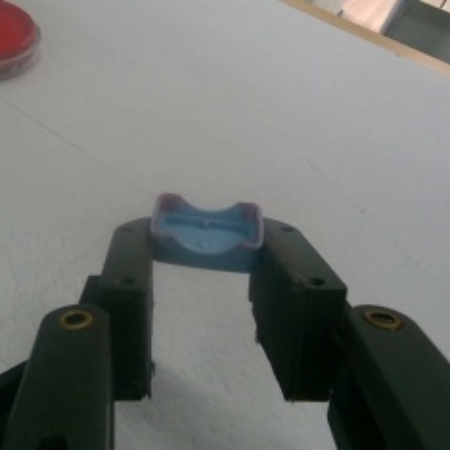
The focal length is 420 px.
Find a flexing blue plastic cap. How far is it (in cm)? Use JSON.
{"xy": [203, 238], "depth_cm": 8.4}
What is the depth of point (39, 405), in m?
0.047
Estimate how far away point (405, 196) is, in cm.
22.5
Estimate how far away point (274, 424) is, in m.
0.133
